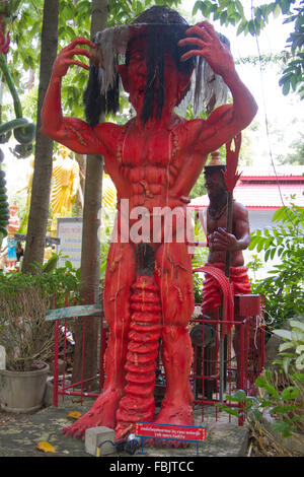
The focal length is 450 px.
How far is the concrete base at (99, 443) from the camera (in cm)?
272.1
